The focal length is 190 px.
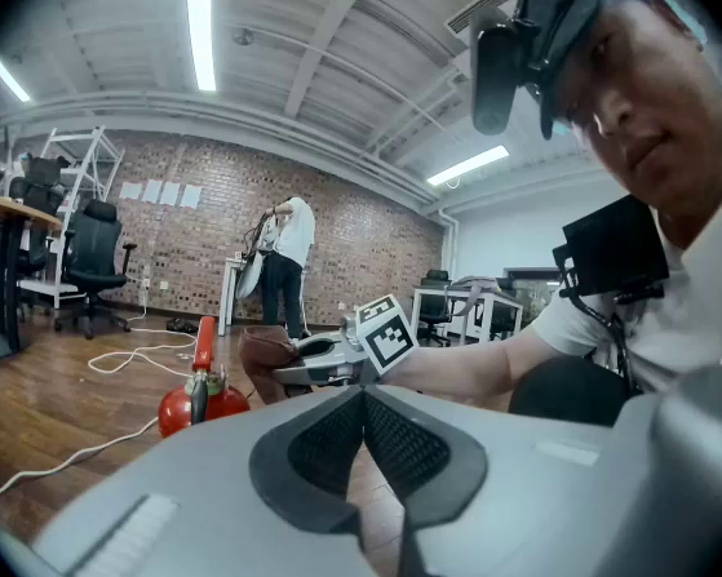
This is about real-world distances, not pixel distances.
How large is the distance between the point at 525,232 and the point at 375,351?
11.180 feet

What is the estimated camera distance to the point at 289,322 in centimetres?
175.6

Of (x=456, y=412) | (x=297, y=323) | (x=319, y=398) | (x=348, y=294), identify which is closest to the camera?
(x=456, y=412)

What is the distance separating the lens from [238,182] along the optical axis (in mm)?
2065

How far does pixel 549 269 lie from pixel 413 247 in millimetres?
2128

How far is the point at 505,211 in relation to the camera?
2.63 m

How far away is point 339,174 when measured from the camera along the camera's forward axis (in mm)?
2630

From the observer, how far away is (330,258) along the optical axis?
2587 millimetres

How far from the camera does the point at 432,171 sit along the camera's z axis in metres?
2.71

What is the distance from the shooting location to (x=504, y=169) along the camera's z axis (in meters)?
2.26

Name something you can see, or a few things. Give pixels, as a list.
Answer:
- extinguisher [196, 399]

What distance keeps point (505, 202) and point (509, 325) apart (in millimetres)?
2067

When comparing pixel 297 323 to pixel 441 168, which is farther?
pixel 441 168

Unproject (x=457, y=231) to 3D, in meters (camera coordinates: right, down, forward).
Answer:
(1.793, -1.072, 3.323)

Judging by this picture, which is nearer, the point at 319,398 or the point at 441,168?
the point at 319,398

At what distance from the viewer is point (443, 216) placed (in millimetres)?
3140

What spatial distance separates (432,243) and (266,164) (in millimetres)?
2991

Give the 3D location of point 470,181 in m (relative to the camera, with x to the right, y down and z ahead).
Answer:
(1.763, -1.763, 2.684)
